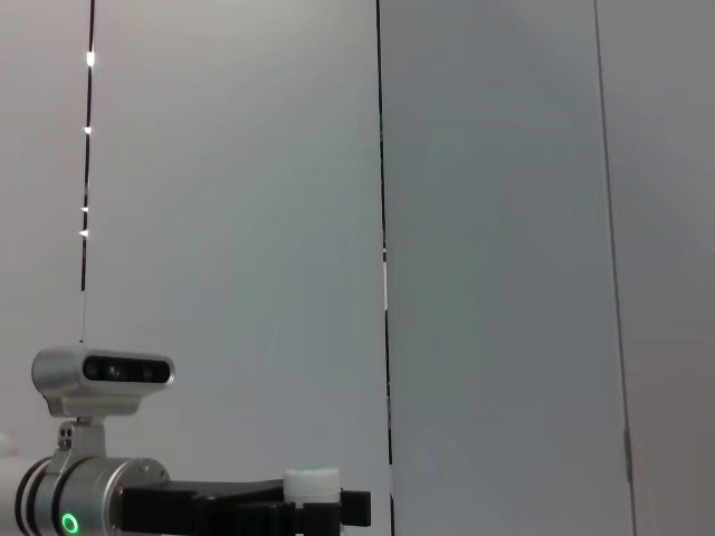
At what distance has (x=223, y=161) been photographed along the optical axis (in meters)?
0.902

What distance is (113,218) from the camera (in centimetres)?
83.5

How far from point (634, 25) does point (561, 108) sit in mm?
103

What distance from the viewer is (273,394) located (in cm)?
89.0

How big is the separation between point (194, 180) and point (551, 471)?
0.555 metres

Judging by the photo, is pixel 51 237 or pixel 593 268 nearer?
pixel 593 268

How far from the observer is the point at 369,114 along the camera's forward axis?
100.5 cm

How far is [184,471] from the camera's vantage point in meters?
0.836

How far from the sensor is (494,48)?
31.16 inches

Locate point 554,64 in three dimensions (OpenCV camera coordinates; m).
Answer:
(0.196, -0.212, 0.703)

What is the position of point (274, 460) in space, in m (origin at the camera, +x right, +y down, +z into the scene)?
(-0.118, 0.248, 0.881)

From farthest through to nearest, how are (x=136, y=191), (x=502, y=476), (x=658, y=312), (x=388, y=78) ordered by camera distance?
(x=388, y=78) > (x=136, y=191) > (x=502, y=476) > (x=658, y=312)

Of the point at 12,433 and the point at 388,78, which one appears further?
the point at 388,78

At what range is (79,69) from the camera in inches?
33.10

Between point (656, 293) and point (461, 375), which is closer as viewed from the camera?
point (656, 293)

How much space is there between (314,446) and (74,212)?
1.387ft

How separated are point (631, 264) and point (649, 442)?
0.155m

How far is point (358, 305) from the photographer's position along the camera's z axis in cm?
95.8

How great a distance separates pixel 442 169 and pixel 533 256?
0.206 metres

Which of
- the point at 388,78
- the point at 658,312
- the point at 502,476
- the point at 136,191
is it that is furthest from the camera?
the point at 388,78

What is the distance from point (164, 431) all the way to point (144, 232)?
246 mm

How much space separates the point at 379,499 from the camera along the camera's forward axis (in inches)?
36.75

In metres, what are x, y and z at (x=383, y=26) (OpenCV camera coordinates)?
(0.028, -0.365, 1.019)
